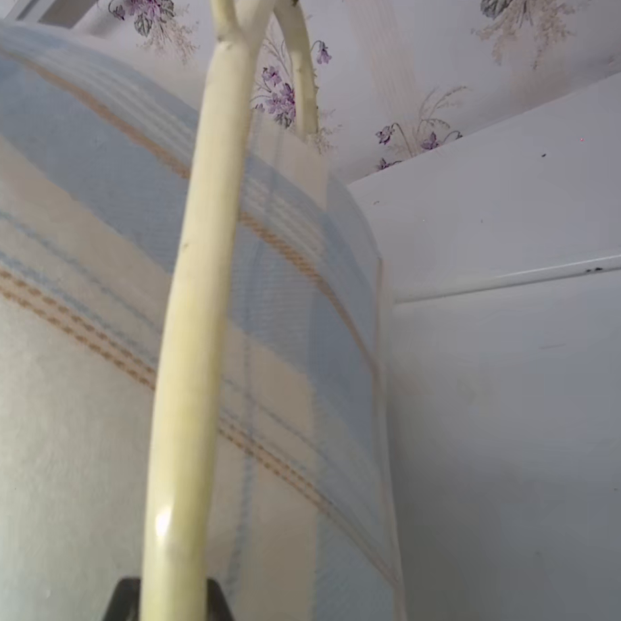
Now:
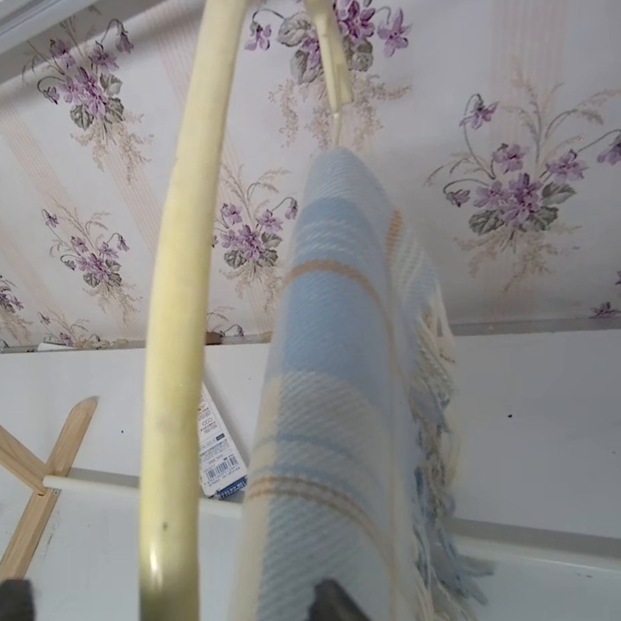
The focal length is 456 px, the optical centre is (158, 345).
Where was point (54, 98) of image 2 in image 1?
[121, 15]
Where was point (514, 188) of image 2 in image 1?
out of view
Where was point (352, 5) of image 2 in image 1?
out of view
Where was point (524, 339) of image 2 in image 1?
[558, 101]
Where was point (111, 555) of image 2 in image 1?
hidden
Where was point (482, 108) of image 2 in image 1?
out of view
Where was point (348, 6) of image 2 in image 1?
out of view
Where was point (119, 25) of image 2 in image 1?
out of view
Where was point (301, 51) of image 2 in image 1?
out of view
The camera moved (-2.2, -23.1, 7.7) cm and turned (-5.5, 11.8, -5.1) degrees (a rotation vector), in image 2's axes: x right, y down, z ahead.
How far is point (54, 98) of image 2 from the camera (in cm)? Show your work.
Same point in image 1: (121, 15)
Lens distortion: small, but non-square pixels can throw off triangulation
Depth ~ 45.2 cm
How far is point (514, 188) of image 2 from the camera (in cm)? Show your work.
Same point in image 1: out of view, so can't triangulate
Depth ~ 37.3 cm
